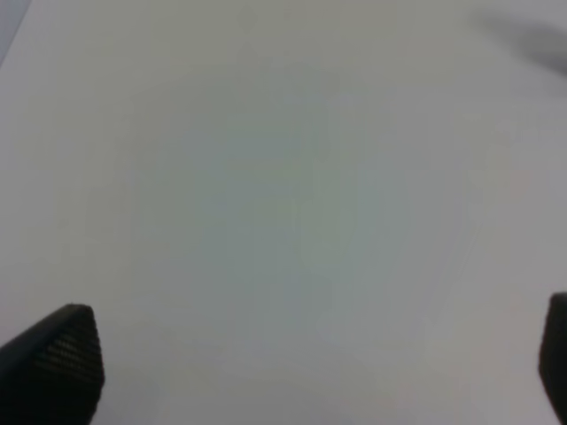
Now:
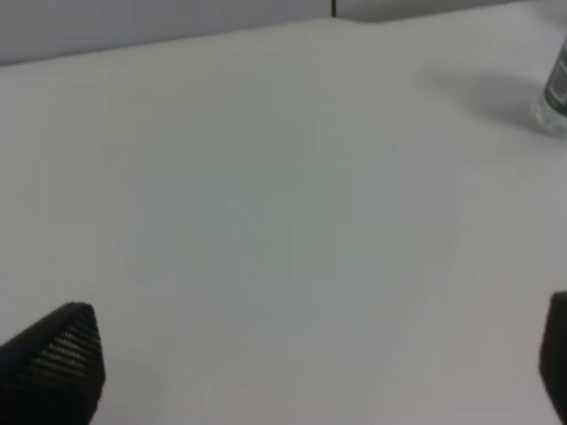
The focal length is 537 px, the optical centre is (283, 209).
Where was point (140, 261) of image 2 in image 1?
[195, 129]
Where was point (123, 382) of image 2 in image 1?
[172, 214]
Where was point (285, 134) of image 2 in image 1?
[337, 48]
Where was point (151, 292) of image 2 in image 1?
[202, 153]
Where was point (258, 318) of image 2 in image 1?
[294, 184]
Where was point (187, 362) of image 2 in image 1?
[228, 207]
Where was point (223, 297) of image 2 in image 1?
[265, 165]
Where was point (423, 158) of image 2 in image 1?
[460, 83]
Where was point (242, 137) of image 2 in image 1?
[297, 46]
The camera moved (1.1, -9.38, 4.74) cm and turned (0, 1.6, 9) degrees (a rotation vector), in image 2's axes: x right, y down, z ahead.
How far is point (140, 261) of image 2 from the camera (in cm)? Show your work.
Same point in image 1: (195, 129)
Lens distortion: small
With the camera's turn undone = (195, 129) rotated by (0, -1.6, -9) degrees = (168, 145)
Disparity in y = 145 - 261 = -116 px
Pixels from centre = 145 - 209 = -64 px
Depth = (focal length * move down - pixels from centre * move ahead) / disparity = (537 * (-9.38) - (-64) * 4.74) / (-116) = (-5037.06 - (-303.36)) / (-116) = -4733.7 / (-116) = 40.8 cm
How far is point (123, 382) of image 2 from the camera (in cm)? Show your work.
Same point in image 1: (172, 214)
Lens distortion: small
With the camera's turn undone = (172, 214) rotated by (0, -1.6, -9) degrees = (158, 233)
Disparity in y = 233 - 382 = -149 px
Pixels from centre = 233 - 209 = 24 px
Depth = (focal length * move down - pixels from centre * move ahead) / disparity = (537 * (-9.38) - 24 * 4.74) / (-149) = (-5037.06 - 113.76) / (-149) = -5150.82 / (-149) = 34.6 cm
